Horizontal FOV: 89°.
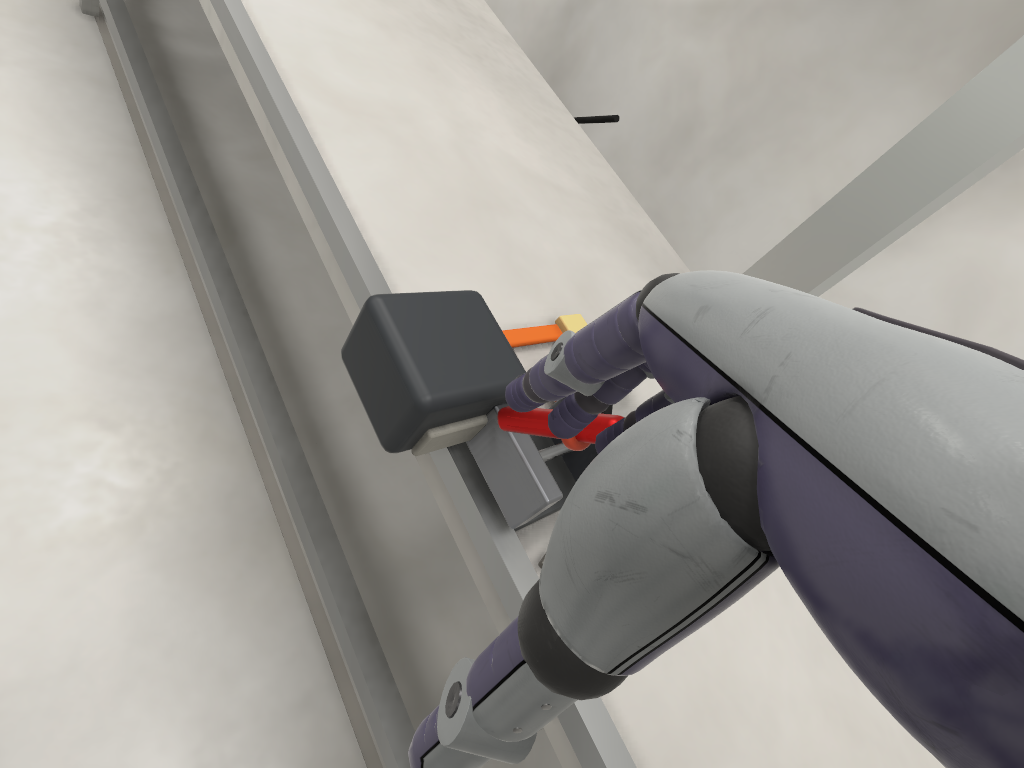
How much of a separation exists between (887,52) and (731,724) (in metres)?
1.944

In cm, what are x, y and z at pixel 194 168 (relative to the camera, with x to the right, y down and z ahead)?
(-110.0, -74.7, 180.4)

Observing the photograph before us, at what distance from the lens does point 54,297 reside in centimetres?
132.7

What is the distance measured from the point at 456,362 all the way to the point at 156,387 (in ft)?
3.979

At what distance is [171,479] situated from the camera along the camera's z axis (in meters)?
1.237

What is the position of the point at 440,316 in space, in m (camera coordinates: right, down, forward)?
(-0.069, -0.065, 0.504)

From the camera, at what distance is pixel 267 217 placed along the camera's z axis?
1.854m

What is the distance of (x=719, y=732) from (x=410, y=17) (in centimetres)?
152.3

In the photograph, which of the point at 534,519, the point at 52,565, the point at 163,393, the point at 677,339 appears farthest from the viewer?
the point at 163,393

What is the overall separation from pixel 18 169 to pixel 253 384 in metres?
1.052

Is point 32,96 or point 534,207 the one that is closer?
point 534,207

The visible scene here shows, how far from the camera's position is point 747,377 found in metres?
0.080

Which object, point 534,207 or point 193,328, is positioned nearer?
point 534,207

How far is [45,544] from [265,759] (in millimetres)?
622

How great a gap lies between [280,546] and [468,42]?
1.377m

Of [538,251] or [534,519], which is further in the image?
[538,251]

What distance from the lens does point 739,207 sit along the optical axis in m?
1.980

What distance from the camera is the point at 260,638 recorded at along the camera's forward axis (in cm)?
115.5

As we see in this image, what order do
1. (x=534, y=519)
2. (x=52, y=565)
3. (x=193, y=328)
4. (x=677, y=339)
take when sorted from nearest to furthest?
(x=677, y=339) → (x=534, y=519) → (x=52, y=565) → (x=193, y=328)

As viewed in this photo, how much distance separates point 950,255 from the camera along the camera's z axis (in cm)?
156.4

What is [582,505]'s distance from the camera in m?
0.091

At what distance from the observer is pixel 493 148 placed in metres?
1.102

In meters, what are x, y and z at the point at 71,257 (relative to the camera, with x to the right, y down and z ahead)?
(-1.190, -0.342, 1.407)
